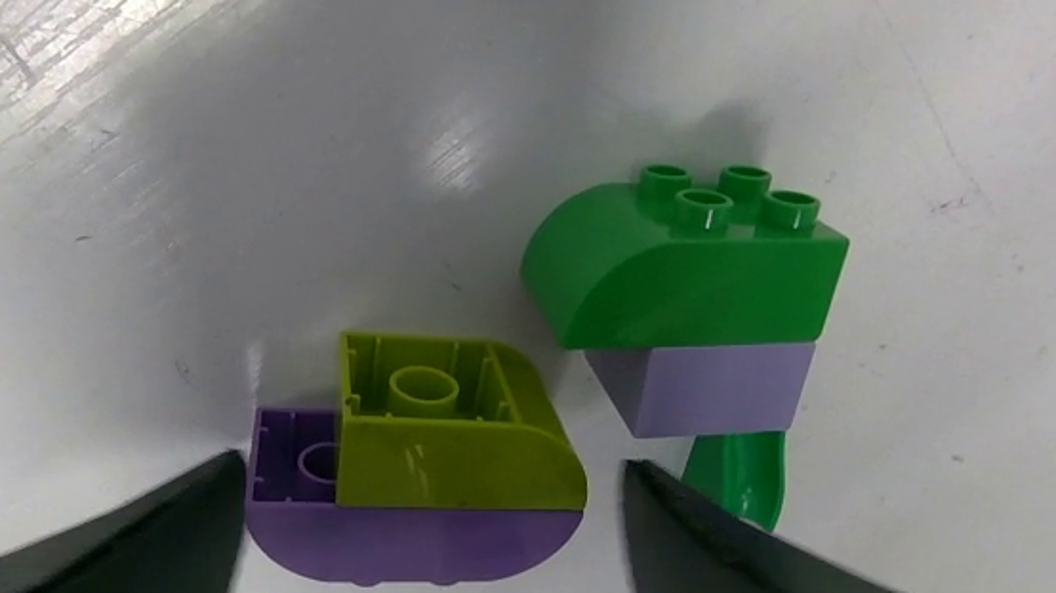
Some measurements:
object width the green brick at (658, 262) (millimeters): 31
longest side of the purple lego at (700, 388) (millimeters): 35
physical length of the green brick at (658, 262) (millimeters): 55
